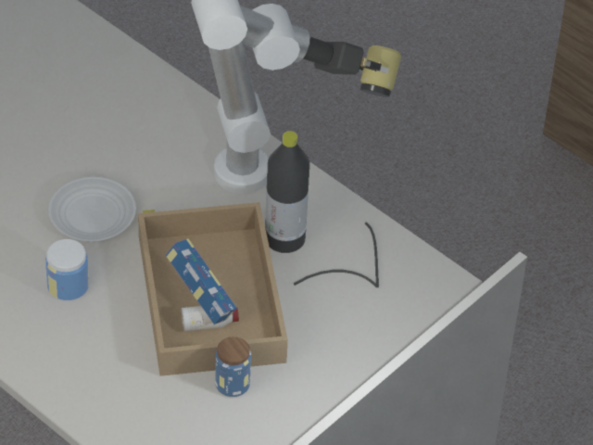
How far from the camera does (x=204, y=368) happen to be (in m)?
4.533

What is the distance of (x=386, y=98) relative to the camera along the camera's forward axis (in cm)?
632.4

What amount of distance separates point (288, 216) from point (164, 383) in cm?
44.9

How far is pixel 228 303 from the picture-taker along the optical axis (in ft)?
14.902

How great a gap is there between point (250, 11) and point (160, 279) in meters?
0.596

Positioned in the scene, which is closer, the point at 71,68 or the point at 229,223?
the point at 229,223

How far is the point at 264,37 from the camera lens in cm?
459.7

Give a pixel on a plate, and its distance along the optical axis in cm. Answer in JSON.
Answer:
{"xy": [92, 209], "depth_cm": 482.2}

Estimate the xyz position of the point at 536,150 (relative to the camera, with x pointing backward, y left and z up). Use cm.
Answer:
(-620.8, -66.7, 19.9)

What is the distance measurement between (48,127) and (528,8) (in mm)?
2074

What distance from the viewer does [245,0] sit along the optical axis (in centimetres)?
657.7

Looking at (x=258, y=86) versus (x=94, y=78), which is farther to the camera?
(x=258, y=86)

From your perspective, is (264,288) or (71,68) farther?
(71,68)

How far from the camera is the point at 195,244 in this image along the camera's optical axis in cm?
476.7

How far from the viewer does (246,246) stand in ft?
15.645

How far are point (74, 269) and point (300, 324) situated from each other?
480 mm

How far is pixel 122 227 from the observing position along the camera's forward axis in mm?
4771

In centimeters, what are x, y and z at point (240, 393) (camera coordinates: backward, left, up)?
(-449.0, 11.3, -34.3)
